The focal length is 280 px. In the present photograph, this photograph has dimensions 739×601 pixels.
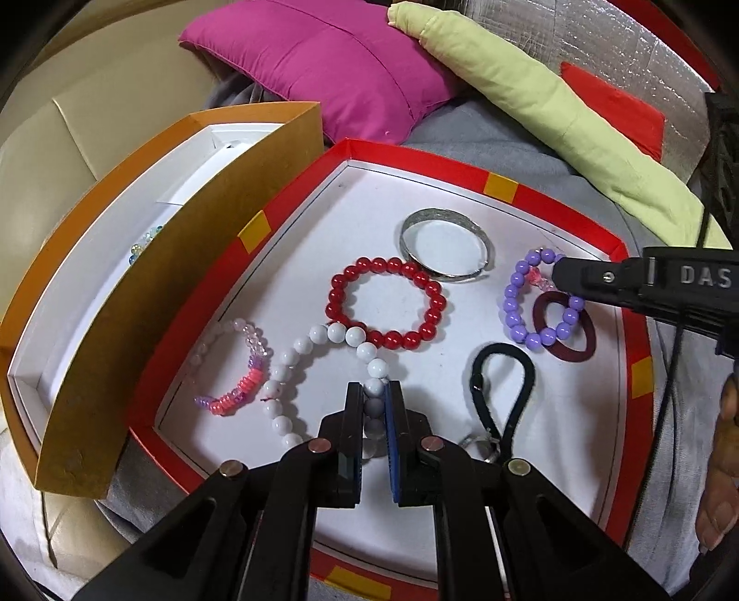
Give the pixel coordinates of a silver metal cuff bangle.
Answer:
(446, 250)

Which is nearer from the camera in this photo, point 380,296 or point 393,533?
point 393,533

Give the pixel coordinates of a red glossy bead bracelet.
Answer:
[386, 303]

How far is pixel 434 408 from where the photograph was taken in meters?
0.127

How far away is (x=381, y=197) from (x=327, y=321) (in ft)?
0.379

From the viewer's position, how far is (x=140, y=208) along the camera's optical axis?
193 mm

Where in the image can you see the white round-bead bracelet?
(324, 365)

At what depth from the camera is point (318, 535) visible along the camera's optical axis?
98mm

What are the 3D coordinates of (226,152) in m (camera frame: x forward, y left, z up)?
(0.243, 0.156, 0.179)

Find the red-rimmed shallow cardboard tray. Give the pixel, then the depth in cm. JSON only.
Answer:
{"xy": [467, 171], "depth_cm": 19.6}

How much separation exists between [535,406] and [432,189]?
0.181 metres

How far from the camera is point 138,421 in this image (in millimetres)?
106

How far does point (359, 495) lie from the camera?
0.072 m

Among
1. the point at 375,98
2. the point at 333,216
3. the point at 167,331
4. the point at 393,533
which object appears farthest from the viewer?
the point at 375,98

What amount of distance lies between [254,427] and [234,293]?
83 millimetres

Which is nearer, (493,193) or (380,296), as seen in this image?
(380,296)

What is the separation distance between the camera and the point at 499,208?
0.678 ft

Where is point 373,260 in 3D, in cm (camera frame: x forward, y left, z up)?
(16.7, -0.3, 3.4)

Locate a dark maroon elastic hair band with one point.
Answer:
(573, 333)

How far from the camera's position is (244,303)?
0.523 feet

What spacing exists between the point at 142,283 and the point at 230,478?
11.3cm

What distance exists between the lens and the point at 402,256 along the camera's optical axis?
0.576 ft
